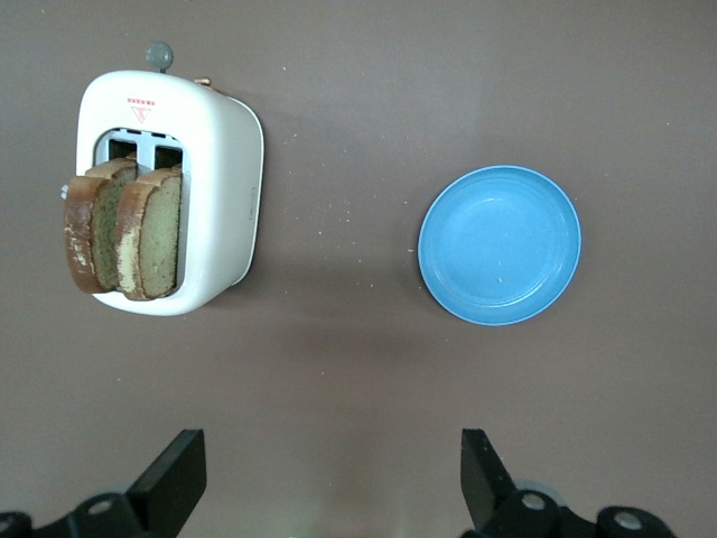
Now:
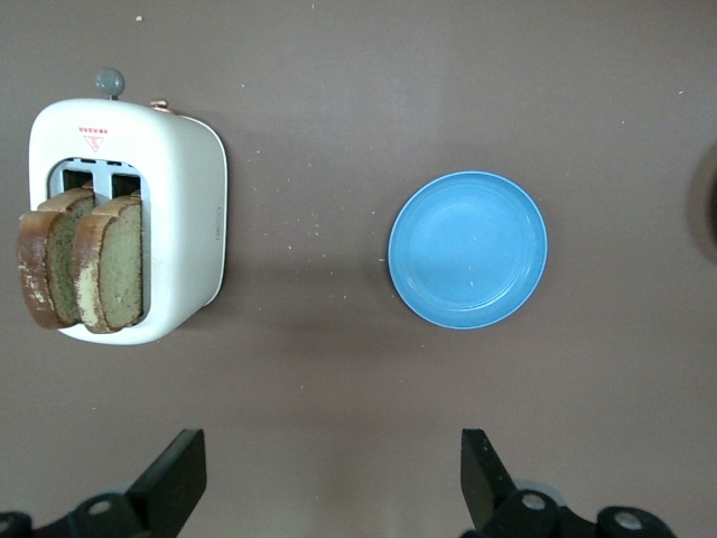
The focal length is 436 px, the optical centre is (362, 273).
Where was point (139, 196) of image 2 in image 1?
[180, 169]
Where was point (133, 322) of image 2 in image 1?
[167, 293]
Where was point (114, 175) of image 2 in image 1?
[158, 147]
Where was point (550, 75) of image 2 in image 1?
[596, 72]
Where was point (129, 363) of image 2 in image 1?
[155, 337]
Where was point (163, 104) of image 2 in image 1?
[206, 83]
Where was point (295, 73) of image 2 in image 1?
[336, 58]
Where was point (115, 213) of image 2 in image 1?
[158, 183]
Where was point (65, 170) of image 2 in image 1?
[111, 140]
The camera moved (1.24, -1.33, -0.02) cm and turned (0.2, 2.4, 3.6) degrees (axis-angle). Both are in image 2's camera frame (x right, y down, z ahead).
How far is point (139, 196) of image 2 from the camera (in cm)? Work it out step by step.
Same point in image 1: (180, 169)
Lens distortion: small
Without the rotation = (180, 169) rotated by (-0.2, -2.4, -3.6) degrees = (152, 181)
Disparity in y = 181 - 196 = -15 px
Pixels from centre = 181 - 273 = -92 px
Depth = (focal length * move down - pixels from centre * move ahead) / disparity = (436 * (-1.33) - (-92) * (-0.02)) / (-15) = (-579.88 - 1.84) / (-15) = -581.72 / (-15) = 38.8 cm
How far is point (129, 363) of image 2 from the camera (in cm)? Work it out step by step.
Same point in image 1: (155, 337)
Lens distortion: small
Without the rotation = (155, 337) rotated by (-0.2, -2.4, -3.6) degrees = (137, 354)
Disparity in y = 354 - 363 = -9 px, too small to triangulate
Depth by eye ≈ 58.1 cm
